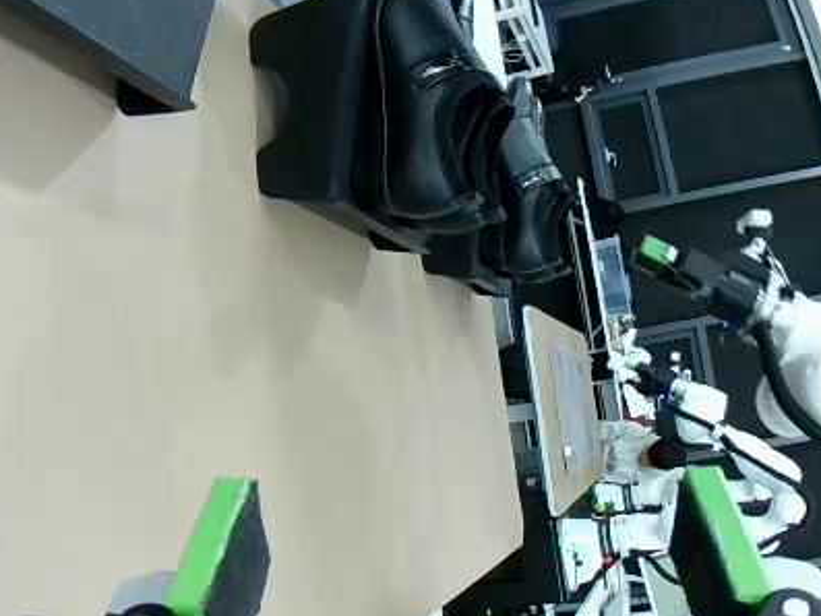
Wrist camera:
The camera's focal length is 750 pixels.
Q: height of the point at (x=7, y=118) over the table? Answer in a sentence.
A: Its height is 0.0 inches.
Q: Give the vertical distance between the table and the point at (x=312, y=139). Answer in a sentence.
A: Its height is 2.0 inches.
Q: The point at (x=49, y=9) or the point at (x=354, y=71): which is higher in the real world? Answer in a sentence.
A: The point at (x=354, y=71) is higher.
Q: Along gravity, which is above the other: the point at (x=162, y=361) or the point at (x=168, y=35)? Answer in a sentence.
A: The point at (x=168, y=35) is higher.
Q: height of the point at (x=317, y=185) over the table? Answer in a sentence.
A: Its height is 2.0 inches.
